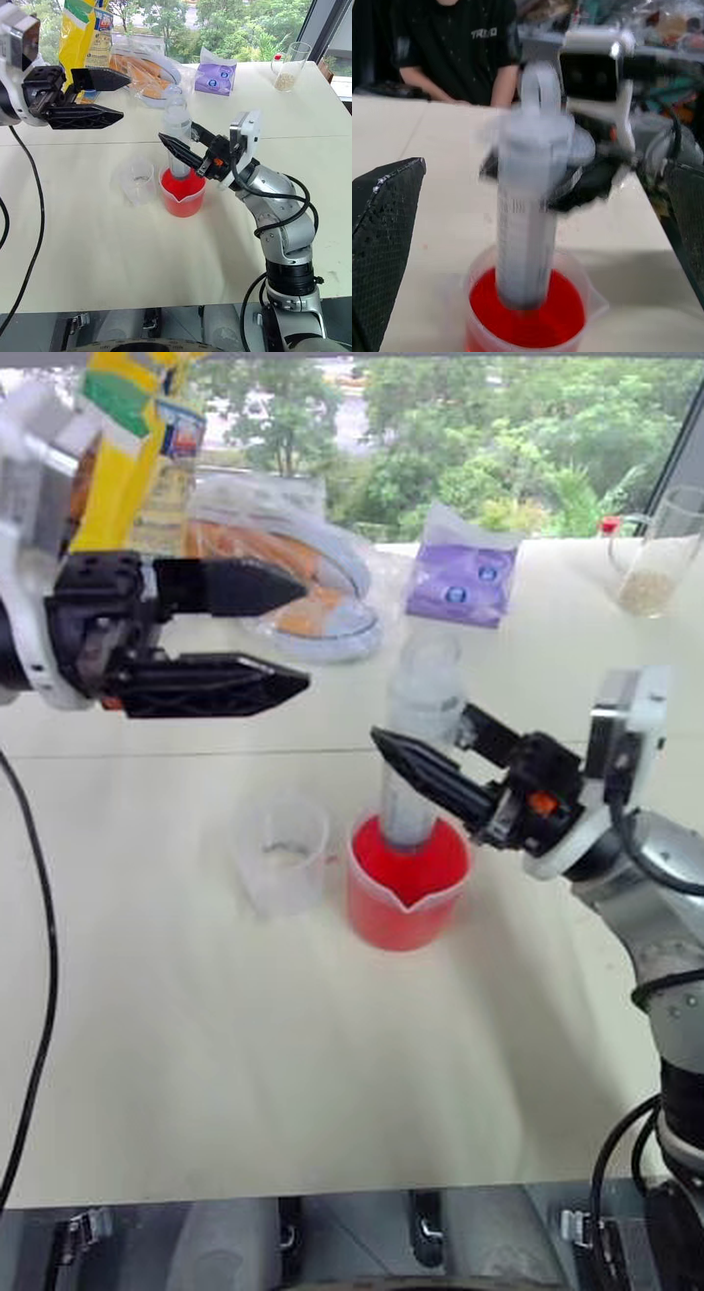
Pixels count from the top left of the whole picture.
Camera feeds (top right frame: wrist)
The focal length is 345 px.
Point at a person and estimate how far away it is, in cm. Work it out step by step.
Pixel: (454, 13)
Edges: (390, 21), (514, 21)
Size in the image = 514 - 390 = 124 px
Physical size ~ 38.9 cm
Depth = focal length * physical size / size in the image = 345 * 38.9 / 124 = 108.2 cm
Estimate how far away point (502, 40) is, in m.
1.11
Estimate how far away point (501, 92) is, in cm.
115.5
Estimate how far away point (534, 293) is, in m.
0.23
